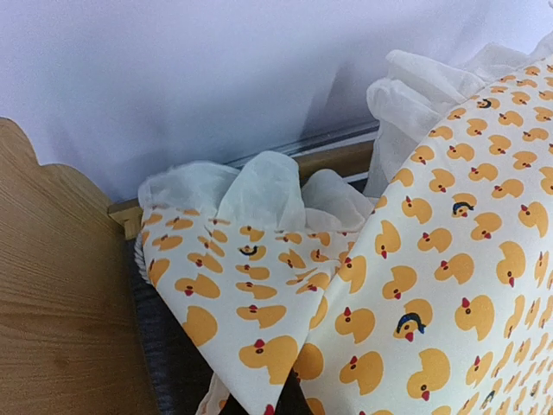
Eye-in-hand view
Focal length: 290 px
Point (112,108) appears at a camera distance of 24.3 centimetres.
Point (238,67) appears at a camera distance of 25.9 centimetres.
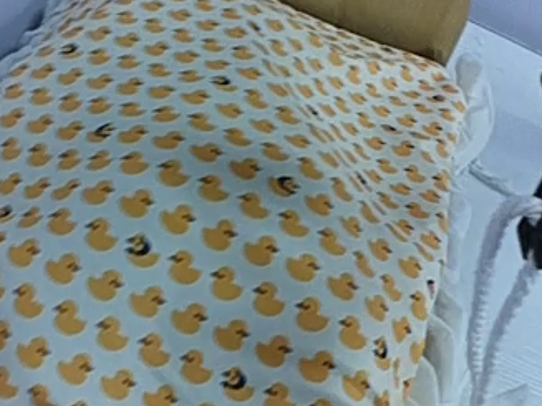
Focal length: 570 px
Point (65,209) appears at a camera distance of 27.1 centimetres.
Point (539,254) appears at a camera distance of 16.9 centimetres.
